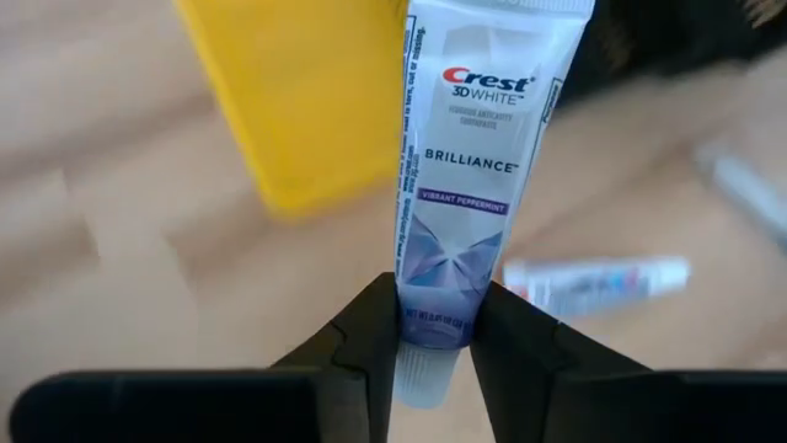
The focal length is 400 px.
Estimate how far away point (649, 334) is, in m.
0.237
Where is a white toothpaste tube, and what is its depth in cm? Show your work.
Location: (572, 289)
Opposite edges: (596, 260), (598, 311)
Size in the image = sqrt((598 - 596)**2 + (311 - 260)**2) = 51 px
Actual size ~ 2.9 cm
Depth = focal length * actual size / size in the image = 400 * 2.9 / 51 = 22.7 cm
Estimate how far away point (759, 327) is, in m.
0.250
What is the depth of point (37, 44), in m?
0.199
